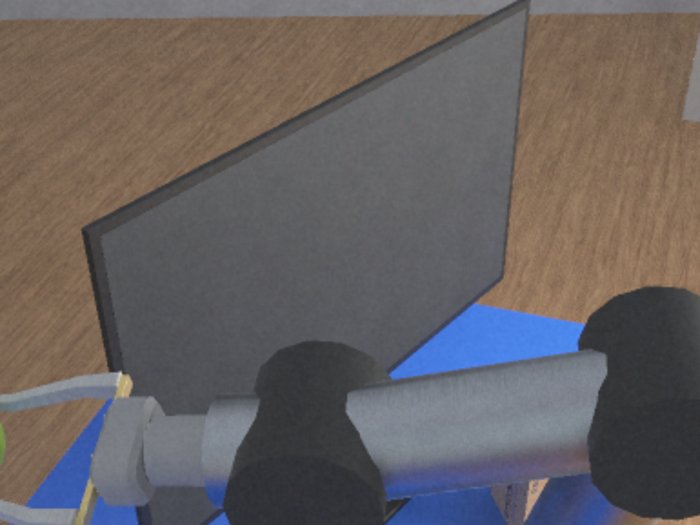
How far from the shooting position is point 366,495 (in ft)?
2.251

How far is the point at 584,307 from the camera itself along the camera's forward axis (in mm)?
2558

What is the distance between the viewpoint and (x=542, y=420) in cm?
67.9

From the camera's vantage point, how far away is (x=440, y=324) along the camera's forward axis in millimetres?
1273

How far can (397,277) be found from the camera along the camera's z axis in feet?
3.763

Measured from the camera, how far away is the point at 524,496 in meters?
1.091

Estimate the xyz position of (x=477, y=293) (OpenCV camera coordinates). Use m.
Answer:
(0.162, 0.039, 1.324)

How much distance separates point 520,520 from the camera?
3.653ft

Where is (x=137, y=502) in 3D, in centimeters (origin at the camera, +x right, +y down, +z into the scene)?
(-15.3, 17.3, 75.6)

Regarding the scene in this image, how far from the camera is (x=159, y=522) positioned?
96.2 cm

